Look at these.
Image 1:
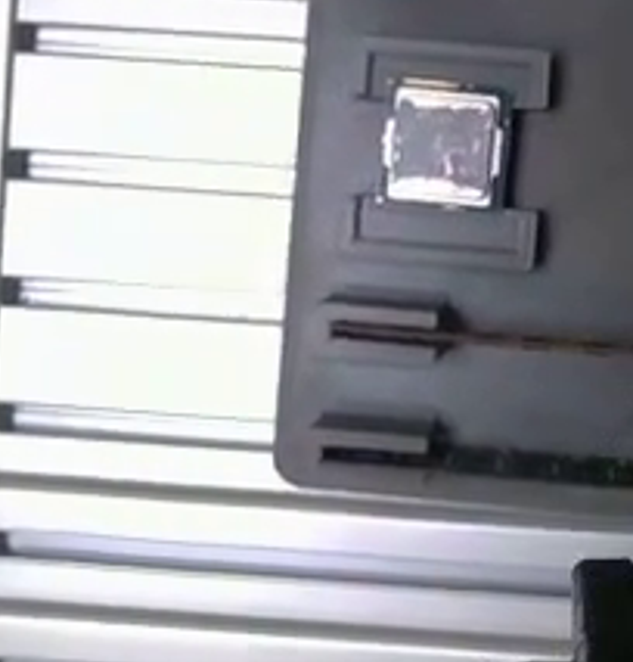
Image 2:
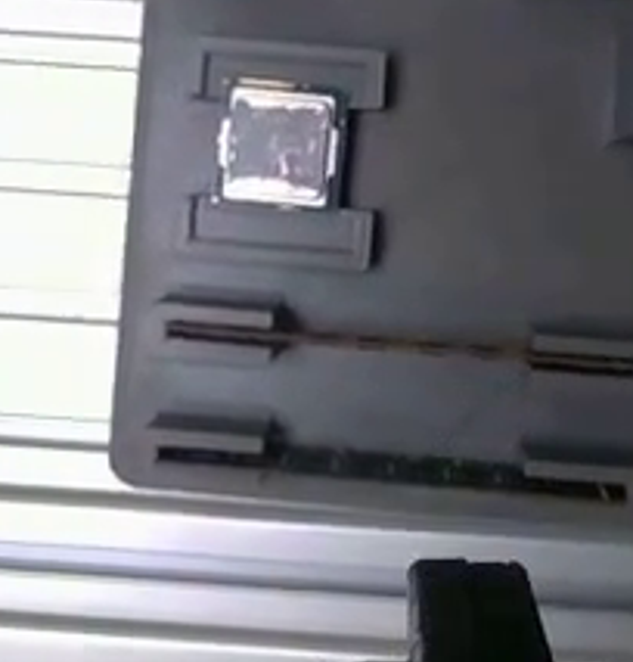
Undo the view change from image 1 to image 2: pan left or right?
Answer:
left
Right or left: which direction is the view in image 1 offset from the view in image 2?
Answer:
left
